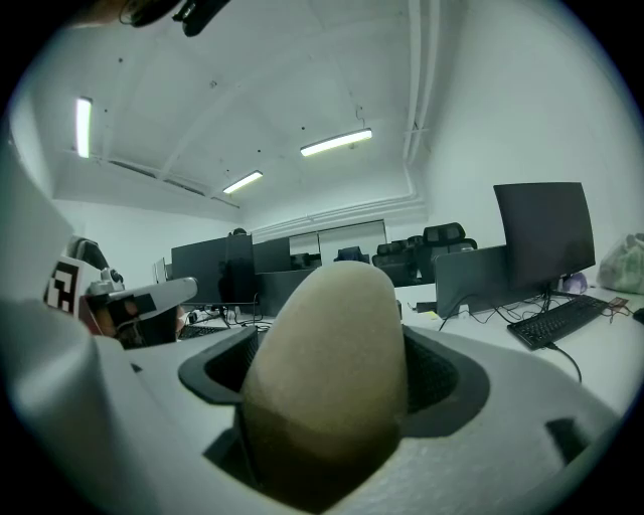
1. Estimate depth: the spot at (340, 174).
3.4 m.
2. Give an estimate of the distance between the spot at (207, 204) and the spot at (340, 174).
3.9 m.
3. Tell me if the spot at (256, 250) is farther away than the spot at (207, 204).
No.
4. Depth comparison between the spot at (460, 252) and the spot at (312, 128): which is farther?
The spot at (312, 128).
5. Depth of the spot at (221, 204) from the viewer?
4.2 m.
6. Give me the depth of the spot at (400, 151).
2.8 m.
